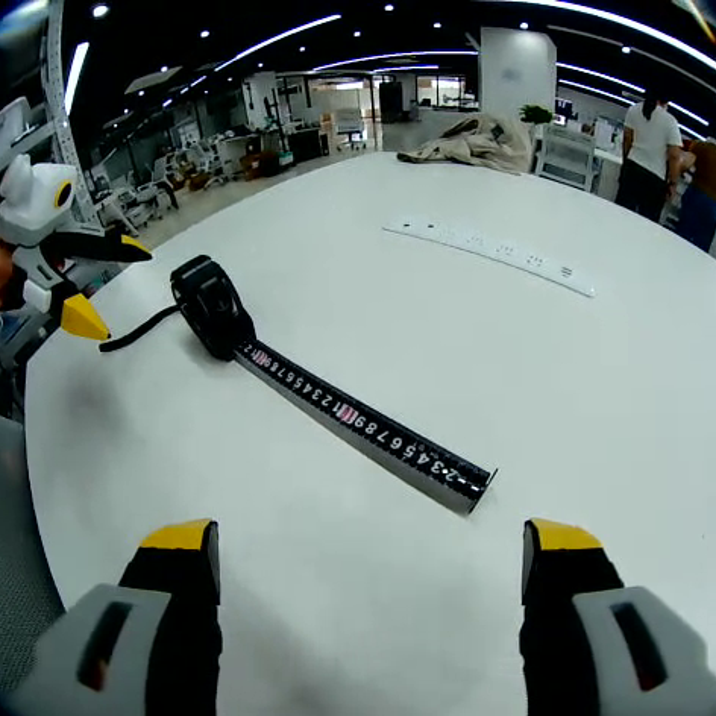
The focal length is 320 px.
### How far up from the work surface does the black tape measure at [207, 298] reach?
8 centimeters

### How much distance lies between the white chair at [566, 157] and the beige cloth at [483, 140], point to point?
218 centimeters

